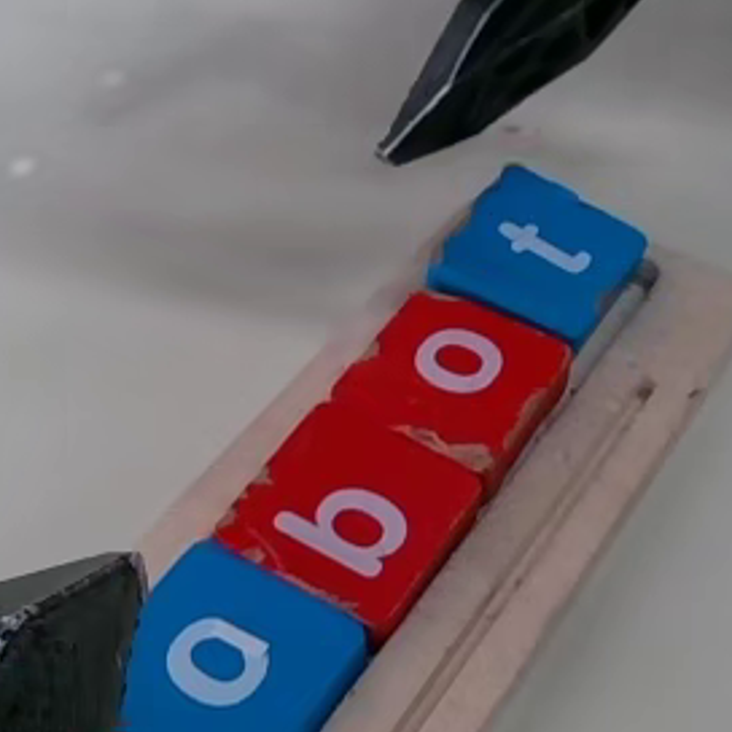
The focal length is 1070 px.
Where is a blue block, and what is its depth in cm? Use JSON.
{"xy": [246, 660], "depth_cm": 14.6}
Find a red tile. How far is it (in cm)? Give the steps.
Position in the image: (456, 375)
Edges: (383, 332), (538, 424)
Size in the image = √((538 - 383)² + (424 - 332)²) = 180 px
True size ≈ 3.1 cm
Depth = focal length · true size / size in the image = 1070 · 3.1 / 180 = 18.4 cm
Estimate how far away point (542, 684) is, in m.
0.156
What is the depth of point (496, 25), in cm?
18.8
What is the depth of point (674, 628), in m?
0.161
